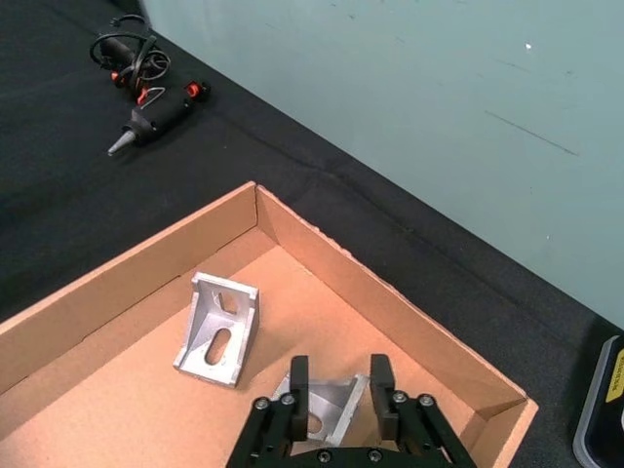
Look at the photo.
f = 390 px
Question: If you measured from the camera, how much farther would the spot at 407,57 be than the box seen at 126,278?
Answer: 12.7 inches

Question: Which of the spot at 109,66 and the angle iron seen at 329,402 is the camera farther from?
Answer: the spot at 109,66

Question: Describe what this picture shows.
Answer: A black gripper is over an open cardboard box with two silver angle brackets inside, on a black cloth beside a pale green-grey surface, with a black corded tool lying behind the box and part of a black and yellow object at the right edge.

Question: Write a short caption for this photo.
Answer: A black gripper reaches into a cardboard box holding two silver metal brackets.

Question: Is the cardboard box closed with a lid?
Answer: No, the cardboard box is open at the top.

